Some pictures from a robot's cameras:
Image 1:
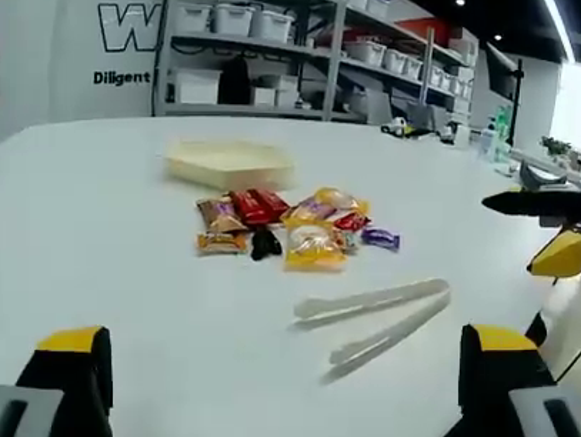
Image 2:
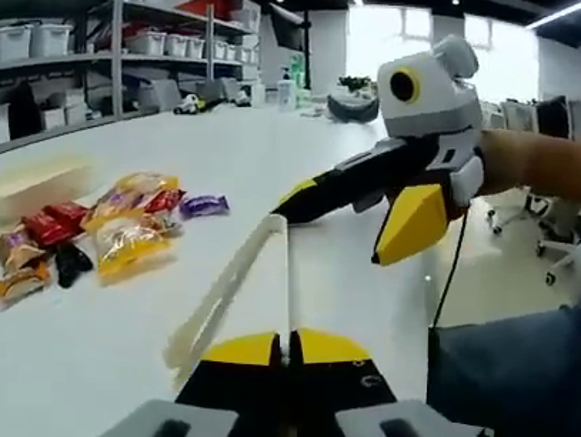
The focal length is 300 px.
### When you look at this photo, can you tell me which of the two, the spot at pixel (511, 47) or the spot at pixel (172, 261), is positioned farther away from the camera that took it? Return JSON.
{"estimate": "spot at pixel (511, 47)"}

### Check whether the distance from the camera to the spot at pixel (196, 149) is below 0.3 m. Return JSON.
{"estimate": false}

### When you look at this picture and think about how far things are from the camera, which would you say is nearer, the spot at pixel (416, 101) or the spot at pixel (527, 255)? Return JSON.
{"estimate": "spot at pixel (416, 101)"}

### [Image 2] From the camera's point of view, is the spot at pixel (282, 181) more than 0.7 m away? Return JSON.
{"estimate": false}

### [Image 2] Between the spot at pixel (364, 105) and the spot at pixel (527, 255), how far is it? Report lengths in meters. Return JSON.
{"estimate_m": 1.706}

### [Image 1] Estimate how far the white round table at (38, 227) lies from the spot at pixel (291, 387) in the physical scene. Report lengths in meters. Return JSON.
{"estimate_m": 0.296}

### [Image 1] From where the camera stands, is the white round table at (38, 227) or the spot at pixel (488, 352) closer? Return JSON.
{"estimate": "spot at pixel (488, 352)"}

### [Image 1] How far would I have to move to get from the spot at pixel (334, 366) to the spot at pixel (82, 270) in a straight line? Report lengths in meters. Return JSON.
{"estimate_m": 0.206}

